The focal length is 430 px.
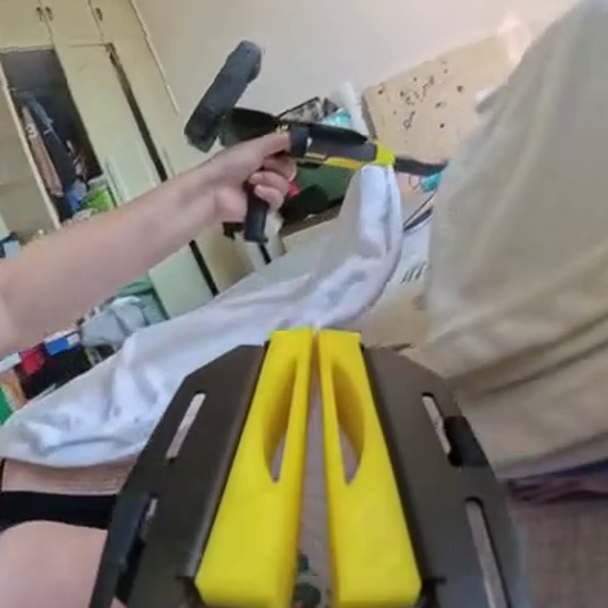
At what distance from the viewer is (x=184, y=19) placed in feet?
10.364

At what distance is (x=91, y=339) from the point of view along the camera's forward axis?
2.052 meters

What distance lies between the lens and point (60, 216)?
8.821 feet

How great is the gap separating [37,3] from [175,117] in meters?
1.516

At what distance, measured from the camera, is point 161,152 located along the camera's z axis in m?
3.307

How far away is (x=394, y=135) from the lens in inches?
105.41

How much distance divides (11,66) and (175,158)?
59.05 inches

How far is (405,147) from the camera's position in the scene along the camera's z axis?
2.638 meters

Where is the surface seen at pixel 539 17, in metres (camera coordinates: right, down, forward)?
(1.381, -1.726, 2.042)

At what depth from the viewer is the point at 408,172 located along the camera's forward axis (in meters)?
2.044

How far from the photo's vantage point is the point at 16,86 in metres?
2.555

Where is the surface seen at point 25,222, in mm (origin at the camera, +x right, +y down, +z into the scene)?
(-1980, -608, 2701)

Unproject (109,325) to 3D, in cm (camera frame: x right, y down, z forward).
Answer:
(-98.3, 9.6, 205.9)

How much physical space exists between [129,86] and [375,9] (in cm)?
198.9

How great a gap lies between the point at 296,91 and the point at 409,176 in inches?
56.53

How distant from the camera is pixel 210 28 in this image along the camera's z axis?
10.159ft

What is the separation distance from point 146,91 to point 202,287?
173.2cm
